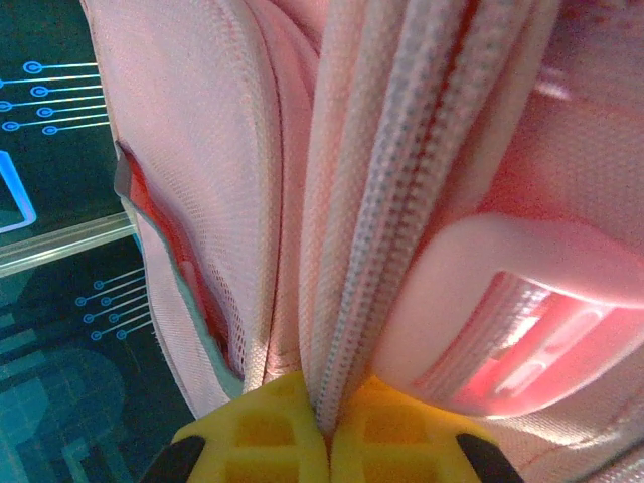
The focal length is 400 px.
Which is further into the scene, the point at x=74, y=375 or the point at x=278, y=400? the point at x=74, y=375
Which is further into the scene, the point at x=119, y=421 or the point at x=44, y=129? the point at x=119, y=421
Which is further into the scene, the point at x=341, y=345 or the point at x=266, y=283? the point at x=266, y=283
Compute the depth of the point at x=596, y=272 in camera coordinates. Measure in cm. 6.1 centimeters
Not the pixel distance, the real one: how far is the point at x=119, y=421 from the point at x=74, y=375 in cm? 11.5 centimeters
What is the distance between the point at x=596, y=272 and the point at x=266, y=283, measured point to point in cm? 6.6 centimeters
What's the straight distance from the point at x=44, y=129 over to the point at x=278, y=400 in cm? 58.5 centimeters
